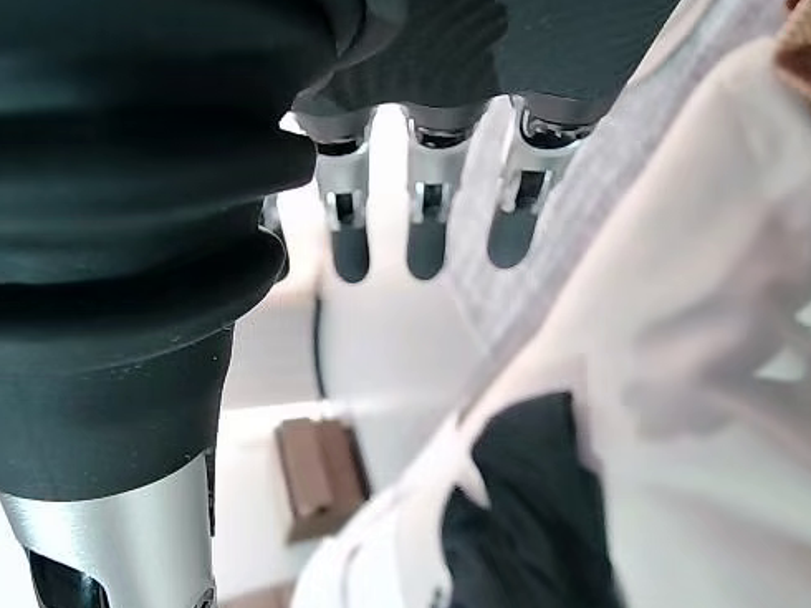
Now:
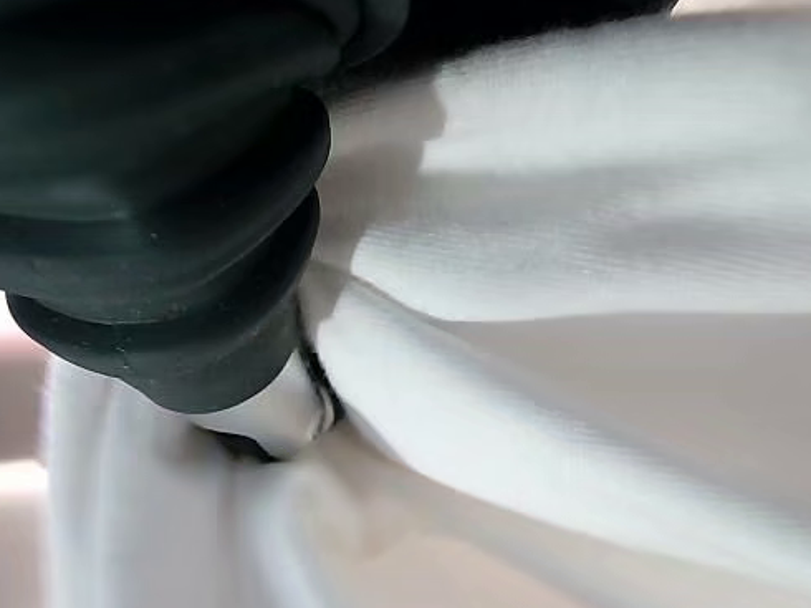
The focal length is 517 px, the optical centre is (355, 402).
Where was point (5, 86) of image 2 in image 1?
on the gripper
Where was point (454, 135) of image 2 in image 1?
out of view
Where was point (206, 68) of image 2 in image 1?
on the gripper
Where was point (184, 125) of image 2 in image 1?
on the gripper
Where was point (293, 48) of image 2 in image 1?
on the gripper
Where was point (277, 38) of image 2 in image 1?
on the gripper
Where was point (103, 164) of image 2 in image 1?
on the gripper
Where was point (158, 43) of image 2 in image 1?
on the gripper
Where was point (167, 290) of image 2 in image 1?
on the gripper
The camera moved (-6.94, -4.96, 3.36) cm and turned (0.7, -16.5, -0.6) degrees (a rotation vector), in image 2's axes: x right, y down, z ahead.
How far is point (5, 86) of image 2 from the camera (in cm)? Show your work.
Same point in image 1: it moves with the camera, so can't triangulate
Depth ≈ 3.9 cm
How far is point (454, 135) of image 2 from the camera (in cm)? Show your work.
Same point in image 1: out of view, so can't triangulate
Depth ≈ 6.5 cm
